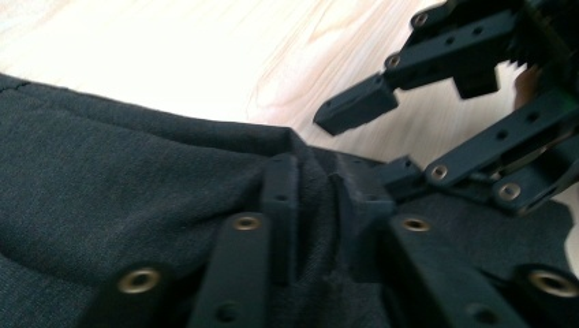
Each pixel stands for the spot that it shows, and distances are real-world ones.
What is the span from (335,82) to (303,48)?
0.035 metres

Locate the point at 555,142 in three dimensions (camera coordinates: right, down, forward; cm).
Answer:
(8.9, -0.7, 9.9)

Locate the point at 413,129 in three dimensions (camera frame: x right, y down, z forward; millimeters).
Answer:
(80, -23, 193)

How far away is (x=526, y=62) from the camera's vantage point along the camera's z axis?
122 millimetres

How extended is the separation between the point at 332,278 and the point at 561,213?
149 millimetres

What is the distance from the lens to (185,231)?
0.135m

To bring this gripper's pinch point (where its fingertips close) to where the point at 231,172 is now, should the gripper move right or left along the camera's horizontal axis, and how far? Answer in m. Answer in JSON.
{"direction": "left", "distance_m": 0.041}

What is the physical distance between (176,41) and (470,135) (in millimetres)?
207

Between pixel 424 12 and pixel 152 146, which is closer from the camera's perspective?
pixel 424 12

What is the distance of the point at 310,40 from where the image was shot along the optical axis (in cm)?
21.5

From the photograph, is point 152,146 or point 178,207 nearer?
point 178,207

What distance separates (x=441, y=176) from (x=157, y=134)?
144mm

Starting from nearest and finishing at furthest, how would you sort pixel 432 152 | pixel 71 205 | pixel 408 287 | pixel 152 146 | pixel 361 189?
pixel 408 287
pixel 361 189
pixel 71 205
pixel 152 146
pixel 432 152

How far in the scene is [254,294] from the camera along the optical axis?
5.0 cm

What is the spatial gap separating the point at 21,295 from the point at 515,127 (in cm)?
18.5

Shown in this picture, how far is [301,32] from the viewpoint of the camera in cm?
21.7

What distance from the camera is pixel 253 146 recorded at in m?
0.167

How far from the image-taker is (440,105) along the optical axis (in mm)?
204

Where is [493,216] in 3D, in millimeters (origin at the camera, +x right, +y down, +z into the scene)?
(113, 29, 164)

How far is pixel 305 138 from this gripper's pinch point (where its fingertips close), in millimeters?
71

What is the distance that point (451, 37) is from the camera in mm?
127

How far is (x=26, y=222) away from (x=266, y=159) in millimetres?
111

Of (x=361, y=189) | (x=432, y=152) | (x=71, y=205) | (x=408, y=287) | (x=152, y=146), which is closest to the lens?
(x=408, y=287)

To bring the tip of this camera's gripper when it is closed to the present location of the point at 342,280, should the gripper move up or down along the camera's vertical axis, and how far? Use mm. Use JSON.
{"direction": "down", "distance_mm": 42}

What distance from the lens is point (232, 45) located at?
204 mm

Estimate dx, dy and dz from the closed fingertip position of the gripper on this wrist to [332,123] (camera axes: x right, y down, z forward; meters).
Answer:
(0.014, -0.030, 0.049)

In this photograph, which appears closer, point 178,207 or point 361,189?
point 361,189
